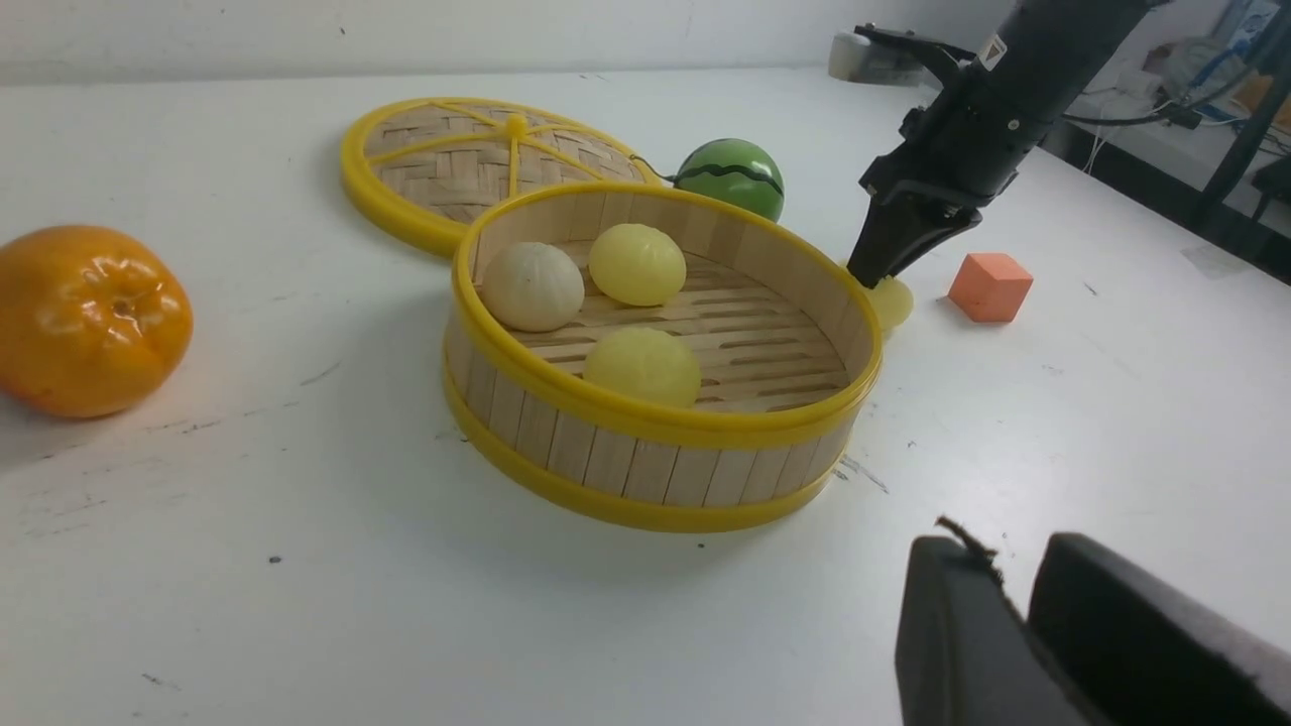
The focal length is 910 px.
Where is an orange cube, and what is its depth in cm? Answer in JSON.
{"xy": [992, 280], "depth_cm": 60.6}
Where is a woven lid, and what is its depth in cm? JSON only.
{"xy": [441, 154], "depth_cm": 57.9}
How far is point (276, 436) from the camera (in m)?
0.404
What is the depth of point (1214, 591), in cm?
45.3
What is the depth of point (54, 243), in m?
0.357
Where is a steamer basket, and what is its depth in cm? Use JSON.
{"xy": [714, 467], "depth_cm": 38.7}
